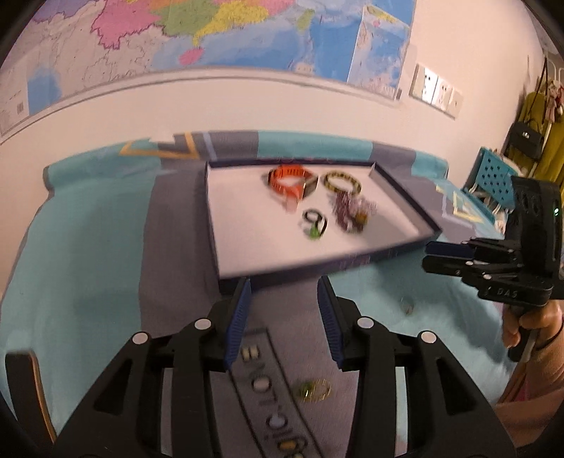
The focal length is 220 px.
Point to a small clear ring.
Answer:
(407,304)

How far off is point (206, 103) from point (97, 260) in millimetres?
275

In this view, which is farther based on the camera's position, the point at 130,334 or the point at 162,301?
the point at 162,301

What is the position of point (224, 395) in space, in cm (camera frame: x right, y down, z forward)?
(-4.1, 11.7, 11.4)

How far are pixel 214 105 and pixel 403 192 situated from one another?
1.112 ft

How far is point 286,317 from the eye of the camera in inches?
6.70

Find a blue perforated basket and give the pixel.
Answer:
(494,173)

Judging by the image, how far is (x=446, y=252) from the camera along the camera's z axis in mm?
177

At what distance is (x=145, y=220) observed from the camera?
21.6cm

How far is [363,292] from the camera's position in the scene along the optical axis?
200 mm

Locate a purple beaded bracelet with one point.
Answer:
(349,211)

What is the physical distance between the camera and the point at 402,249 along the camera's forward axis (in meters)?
0.227

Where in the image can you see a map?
[212,32]

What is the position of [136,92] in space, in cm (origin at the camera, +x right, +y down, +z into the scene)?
(-22.9, -21.2, 23.0)

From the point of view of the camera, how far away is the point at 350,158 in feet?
1.386

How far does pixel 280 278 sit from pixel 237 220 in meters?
0.095

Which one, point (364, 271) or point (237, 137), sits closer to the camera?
point (364, 271)

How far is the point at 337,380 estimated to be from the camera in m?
0.134

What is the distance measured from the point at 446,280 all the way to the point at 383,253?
119 millimetres

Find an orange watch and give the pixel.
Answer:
(289,181)

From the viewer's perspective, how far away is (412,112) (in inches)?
15.92

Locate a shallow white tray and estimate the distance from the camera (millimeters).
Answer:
(247, 229), 234 millimeters

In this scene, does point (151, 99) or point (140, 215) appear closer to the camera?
point (140, 215)
